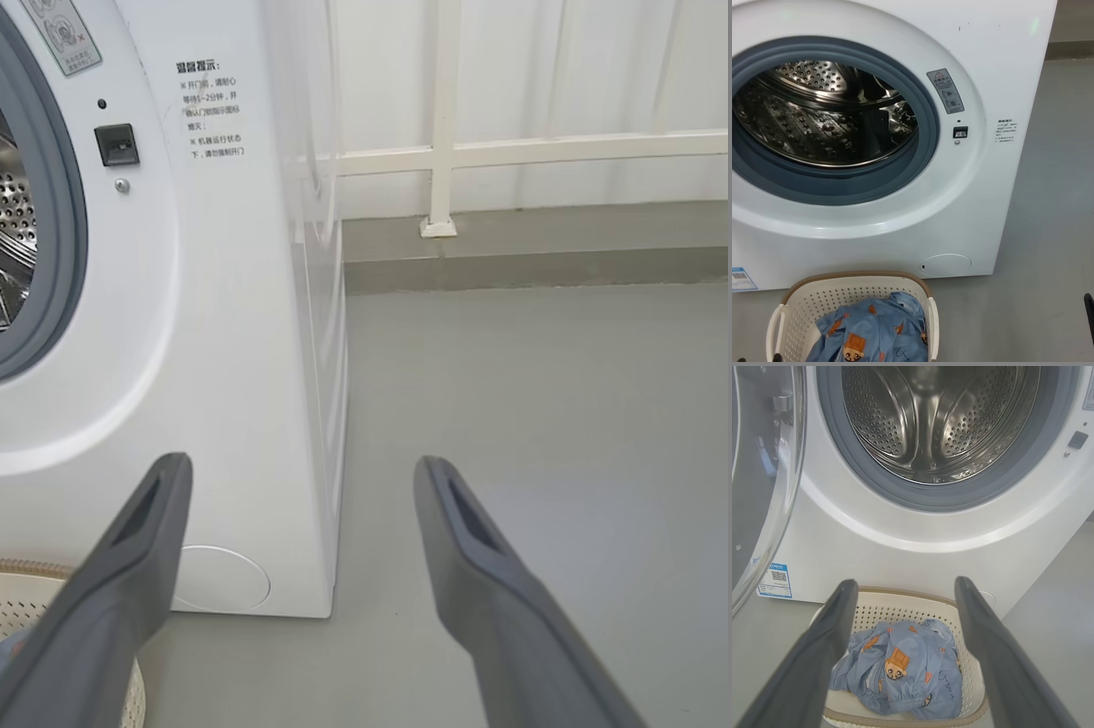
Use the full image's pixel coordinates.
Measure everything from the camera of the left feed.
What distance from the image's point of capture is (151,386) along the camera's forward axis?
373 mm

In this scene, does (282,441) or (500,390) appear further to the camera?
(500,390)

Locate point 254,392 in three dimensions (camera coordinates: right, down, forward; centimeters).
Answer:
(-7.3, 1.9, 37.5)

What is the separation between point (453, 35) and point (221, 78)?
0.87m

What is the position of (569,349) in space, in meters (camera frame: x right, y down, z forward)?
(0.313, -0.021, 0.934)

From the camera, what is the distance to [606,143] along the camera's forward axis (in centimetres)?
111.2

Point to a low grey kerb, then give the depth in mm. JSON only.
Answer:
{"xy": [641, 266], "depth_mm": 1093}

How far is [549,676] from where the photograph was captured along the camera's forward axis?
0.224ft

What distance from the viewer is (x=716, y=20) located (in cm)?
103.4

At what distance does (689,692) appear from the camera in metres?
0.49

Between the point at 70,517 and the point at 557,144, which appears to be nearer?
the point at 70,517

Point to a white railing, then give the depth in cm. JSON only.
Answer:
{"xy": [641, 145], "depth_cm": 111.3}

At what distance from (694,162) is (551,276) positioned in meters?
0.39

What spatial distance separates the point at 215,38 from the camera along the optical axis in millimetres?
260

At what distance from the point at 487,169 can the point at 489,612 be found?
123.5 centimetres

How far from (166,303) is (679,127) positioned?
1122 mm

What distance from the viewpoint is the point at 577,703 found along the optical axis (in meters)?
0.07

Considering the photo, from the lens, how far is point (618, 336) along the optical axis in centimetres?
95.8

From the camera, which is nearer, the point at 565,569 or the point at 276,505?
the point at 276,505
